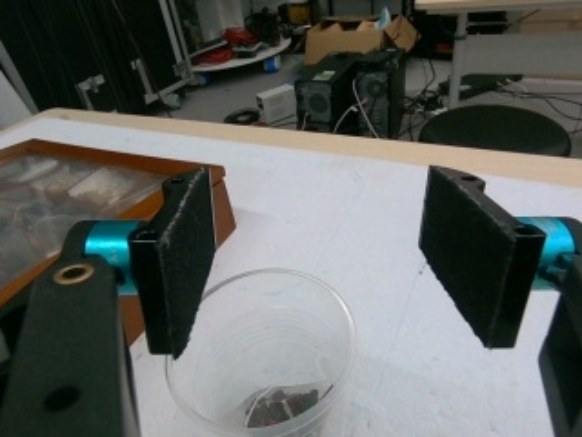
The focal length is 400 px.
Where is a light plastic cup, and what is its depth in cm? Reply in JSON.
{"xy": [270, 350], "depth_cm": 18.4}
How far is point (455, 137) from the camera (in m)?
0.881
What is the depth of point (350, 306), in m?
0.265
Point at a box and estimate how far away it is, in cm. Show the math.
Pixel: (342, 33)
Edge pixels: (305, 44), (413, 28)
Apparent span = √((413 − 305)² + (44 − 28)²) = 109 px
True span ≈ 66.5 cm
Depth = focal length × true span / apparent span = 400 × 66.5 / 109 = 244.0 cm
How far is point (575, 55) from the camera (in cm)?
142.6
